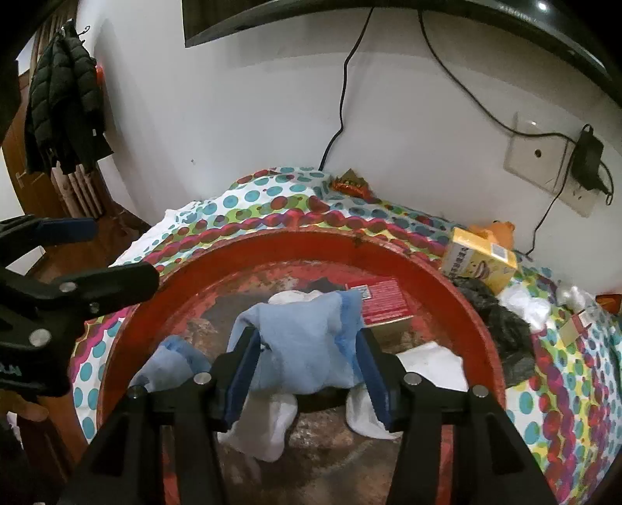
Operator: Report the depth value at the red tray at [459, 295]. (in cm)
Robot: 17.9
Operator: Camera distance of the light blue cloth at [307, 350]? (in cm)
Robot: 12.8
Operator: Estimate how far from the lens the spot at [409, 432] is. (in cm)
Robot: 5.0
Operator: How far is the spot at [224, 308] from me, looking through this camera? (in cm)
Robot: 22.9
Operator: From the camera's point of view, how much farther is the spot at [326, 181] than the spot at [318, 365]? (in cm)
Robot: 26.0
